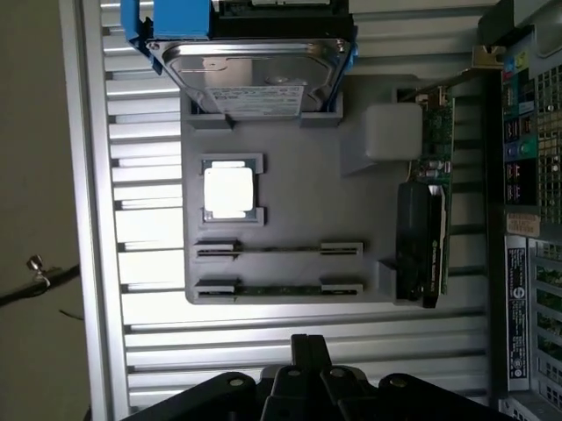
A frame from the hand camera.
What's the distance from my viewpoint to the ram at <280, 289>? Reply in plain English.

Along the camera's viewing axis, the ram at <280, 289> is 0.309 m out.

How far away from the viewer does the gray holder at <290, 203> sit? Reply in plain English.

From the lens, the gray holder at <290, 203> is about 0.315 m away.

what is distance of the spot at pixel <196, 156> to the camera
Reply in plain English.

The distance between the camera and the spot at pixel <196, 156> comes out to 0.314 m.

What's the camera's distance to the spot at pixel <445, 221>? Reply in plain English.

From the lens, the spot at pixel <445, 221> is about 0.241 m away.

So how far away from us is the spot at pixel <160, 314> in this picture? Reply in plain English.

The depth of the spot at pixel <160, 314> is 0.328 m.

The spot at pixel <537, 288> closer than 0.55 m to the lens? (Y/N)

Y

